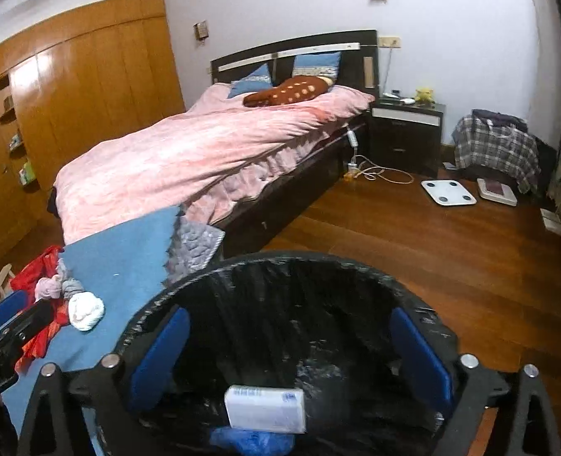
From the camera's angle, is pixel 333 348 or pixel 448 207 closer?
pixel 333 348

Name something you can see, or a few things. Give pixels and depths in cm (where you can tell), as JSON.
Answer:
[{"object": "white rectangular cardboard box", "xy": [265, 408]}, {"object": "round black-lined trash bin", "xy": [373, 274], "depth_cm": 26.0}, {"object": "pink-covered bed", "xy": [190, 154], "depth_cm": 84.1}, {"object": "crumpled white wad", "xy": [86, 310], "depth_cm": 27.1}, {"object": "crumpled blue plastic bag", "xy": [253, 442]}]

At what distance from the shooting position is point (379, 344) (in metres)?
0.250

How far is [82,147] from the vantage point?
7.329 ft

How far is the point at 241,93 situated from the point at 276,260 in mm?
2088

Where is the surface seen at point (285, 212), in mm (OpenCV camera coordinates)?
(21, -74, 1200)

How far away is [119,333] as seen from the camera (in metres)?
0.263

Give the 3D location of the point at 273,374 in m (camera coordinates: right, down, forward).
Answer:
(-0.011, 0.211, 0.325)

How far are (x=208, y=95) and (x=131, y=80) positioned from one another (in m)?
1.338

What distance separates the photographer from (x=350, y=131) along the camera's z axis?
4.752 feet

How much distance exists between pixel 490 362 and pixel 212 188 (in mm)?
1114

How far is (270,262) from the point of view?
12.33 inches

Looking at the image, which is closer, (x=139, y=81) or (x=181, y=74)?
(x=139, y=81)

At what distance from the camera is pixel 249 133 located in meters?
0.980

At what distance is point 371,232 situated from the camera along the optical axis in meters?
1.116

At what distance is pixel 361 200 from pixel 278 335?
1.151 meters

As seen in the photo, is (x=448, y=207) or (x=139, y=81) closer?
(x=448, y=207)

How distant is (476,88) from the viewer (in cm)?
115.0
